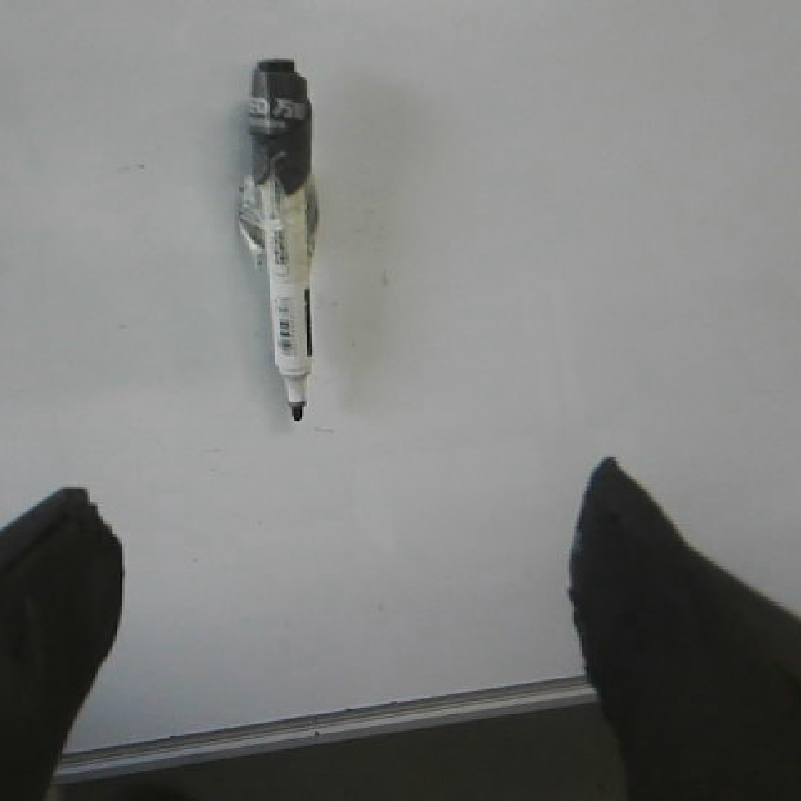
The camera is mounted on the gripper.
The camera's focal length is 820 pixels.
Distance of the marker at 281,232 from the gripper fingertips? It's 18.4 cm.
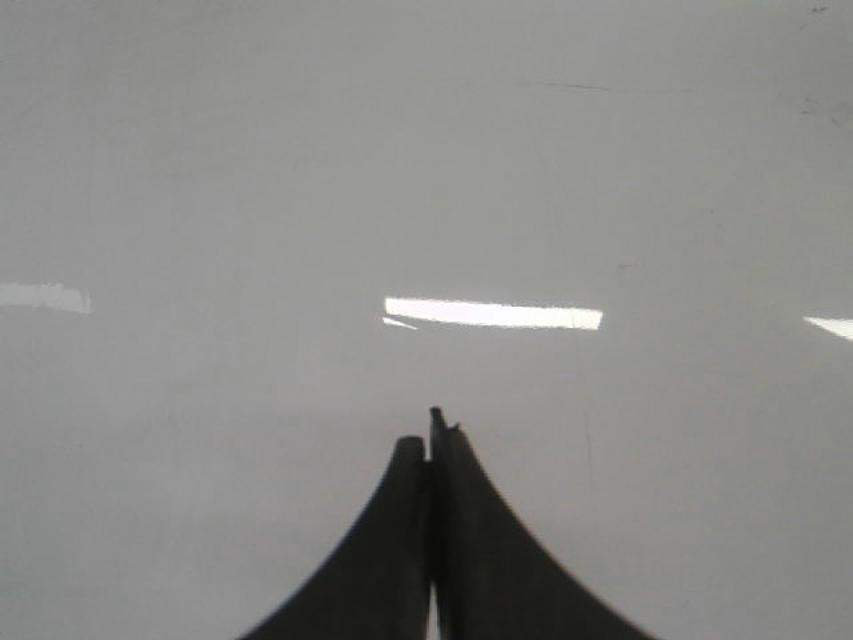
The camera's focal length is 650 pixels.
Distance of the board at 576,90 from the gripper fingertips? It's 28.8 cm.
